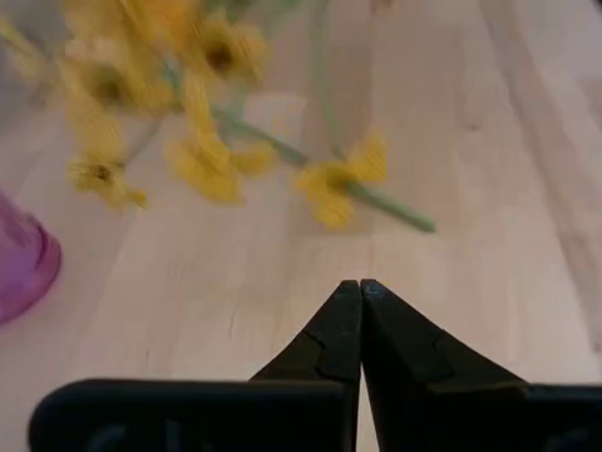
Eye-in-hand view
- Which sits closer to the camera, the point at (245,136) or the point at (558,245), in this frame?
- The point at (558,245).
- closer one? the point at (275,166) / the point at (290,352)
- The point at (290,352).
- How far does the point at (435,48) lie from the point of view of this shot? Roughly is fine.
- 0.32m.
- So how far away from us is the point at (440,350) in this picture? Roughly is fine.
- 0.07m.
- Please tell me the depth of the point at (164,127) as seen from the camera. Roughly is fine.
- 0.30m.
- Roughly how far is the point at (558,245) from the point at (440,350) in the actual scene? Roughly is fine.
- 0.17m.
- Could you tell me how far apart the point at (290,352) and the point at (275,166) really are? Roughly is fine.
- 0.20m.
